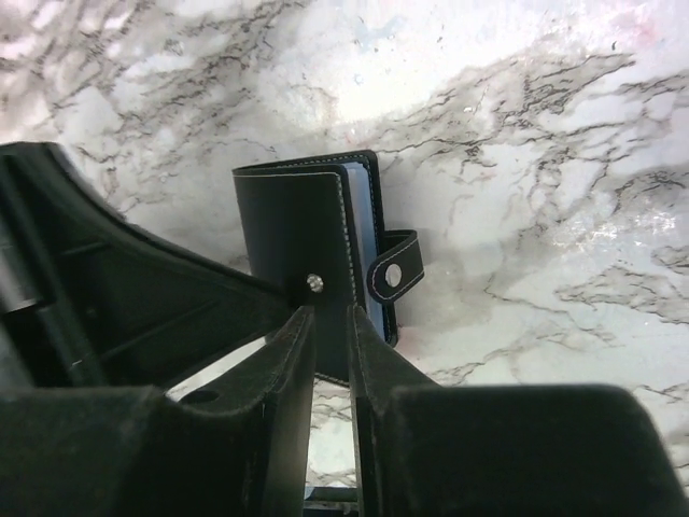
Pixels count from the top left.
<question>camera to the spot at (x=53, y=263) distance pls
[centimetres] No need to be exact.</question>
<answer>Roughly 14 cm.</answer>
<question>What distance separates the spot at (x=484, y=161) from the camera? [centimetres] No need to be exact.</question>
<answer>I'd estimate 19 cm.</answer>
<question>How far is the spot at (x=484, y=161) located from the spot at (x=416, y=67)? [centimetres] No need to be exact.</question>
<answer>Around 5 cm, point to point.</answer>
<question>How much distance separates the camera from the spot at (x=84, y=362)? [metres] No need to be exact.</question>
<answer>The spot at (x=84, y=362) sits about 0.15 m away.</answer>
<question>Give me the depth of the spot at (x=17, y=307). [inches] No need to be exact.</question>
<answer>5 in or so.</answer>
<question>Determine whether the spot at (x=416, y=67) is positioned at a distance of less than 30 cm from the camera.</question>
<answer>Yes</answer>
